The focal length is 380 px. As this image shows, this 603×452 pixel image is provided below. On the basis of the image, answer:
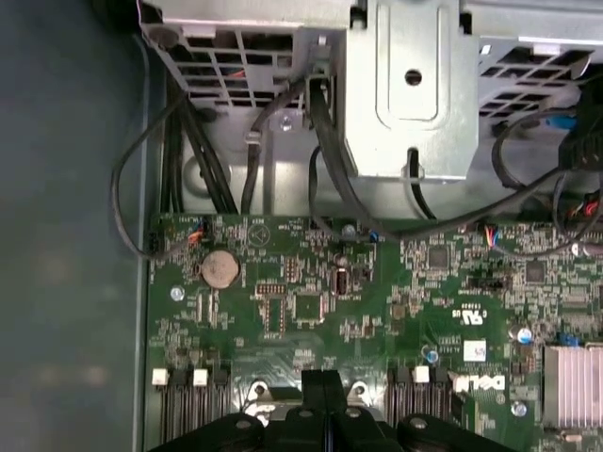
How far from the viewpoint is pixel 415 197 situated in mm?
220

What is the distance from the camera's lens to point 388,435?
0.102m

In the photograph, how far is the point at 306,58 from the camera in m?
0.156

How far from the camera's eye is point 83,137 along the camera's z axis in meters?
0.143

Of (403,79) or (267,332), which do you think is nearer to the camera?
(403,79)

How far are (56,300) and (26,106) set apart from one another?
64mm

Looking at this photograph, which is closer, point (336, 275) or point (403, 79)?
point (403, 79)

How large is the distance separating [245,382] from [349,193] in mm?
125

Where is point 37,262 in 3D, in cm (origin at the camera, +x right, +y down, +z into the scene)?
(-8.4, 1.0, 11.8)

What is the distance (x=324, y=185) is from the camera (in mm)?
224

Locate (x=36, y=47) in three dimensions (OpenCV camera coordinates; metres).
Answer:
(-0.083, -0.057, 0.116)

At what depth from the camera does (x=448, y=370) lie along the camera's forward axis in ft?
0.672

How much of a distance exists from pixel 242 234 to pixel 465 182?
0.139 meters

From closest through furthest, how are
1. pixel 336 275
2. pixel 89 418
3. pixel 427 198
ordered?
pixel 89 418
pixel 336 275
pixel 427 198

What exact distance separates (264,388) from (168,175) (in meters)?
0.134

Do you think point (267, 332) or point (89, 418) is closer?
point (89, 418)

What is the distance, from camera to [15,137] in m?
0.108

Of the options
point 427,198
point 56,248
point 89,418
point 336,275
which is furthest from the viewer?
point 427,198

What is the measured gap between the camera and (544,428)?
21.3 cm

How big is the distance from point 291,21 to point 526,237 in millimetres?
177

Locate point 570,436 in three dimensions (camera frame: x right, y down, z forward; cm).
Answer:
(15.5, 11.8, 21.1)

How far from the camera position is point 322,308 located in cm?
20.9

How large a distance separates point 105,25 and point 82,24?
17 mm
